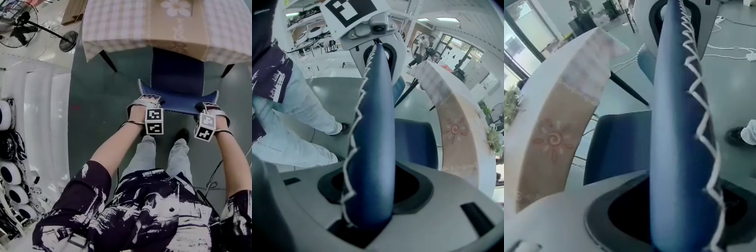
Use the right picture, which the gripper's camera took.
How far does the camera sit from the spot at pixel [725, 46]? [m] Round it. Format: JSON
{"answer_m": 0.9}
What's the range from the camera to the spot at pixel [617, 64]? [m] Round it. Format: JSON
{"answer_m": 1.7}
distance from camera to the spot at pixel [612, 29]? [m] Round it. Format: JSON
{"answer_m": 3.2}
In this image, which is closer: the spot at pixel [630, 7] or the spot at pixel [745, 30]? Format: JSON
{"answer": "spot at pixel [745, 30]"}
